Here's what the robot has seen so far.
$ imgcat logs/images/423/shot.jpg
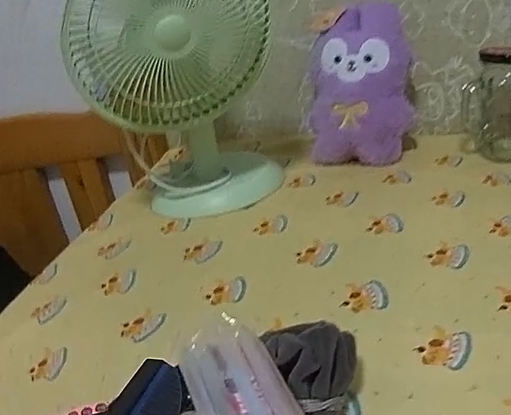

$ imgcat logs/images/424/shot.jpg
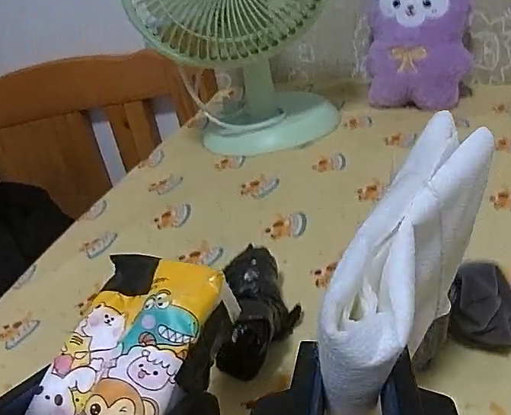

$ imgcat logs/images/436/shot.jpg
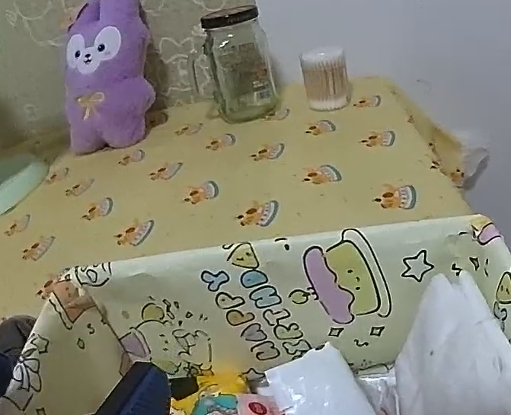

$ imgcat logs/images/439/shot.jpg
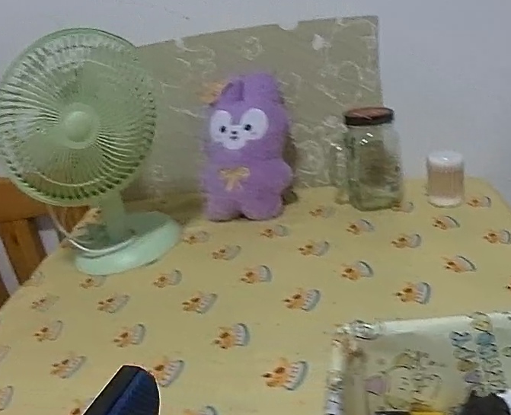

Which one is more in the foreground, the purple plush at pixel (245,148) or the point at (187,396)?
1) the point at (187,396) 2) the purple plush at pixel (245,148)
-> 1
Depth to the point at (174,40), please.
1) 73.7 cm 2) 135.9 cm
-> 1
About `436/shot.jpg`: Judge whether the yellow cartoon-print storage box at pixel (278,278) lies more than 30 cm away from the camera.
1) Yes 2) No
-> 2
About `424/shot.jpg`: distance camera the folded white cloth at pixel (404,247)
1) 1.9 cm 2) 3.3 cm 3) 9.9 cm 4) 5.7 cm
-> 3
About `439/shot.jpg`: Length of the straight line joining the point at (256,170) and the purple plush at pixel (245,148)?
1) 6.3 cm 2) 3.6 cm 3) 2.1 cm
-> 2
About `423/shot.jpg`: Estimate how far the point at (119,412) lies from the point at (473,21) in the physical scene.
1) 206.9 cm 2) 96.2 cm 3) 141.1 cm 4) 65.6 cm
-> 4
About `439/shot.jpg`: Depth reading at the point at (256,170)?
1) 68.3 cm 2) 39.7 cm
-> 1
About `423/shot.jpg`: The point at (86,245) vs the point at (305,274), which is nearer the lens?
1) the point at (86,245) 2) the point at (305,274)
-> 2
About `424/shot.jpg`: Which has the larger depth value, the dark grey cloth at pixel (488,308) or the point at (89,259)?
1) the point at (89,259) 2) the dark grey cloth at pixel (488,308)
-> 1
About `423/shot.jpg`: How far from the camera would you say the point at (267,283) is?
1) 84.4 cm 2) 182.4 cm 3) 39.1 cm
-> 3
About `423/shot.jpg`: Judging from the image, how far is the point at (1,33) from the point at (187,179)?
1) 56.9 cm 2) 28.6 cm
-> 1
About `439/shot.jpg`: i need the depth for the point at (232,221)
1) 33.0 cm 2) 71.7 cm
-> 2
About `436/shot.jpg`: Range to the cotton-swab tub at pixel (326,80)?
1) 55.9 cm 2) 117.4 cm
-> 1
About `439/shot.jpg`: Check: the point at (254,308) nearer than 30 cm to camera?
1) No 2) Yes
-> 1
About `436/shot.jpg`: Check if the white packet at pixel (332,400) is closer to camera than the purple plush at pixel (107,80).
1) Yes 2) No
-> 1
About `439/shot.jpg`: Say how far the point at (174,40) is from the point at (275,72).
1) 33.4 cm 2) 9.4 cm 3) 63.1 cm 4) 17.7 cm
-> 4
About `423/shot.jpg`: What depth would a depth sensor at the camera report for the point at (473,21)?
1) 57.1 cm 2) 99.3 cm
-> 1
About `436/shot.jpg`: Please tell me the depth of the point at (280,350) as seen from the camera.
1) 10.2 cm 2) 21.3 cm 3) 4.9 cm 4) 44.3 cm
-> 2
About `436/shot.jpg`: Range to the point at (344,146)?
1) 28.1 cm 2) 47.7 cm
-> 2
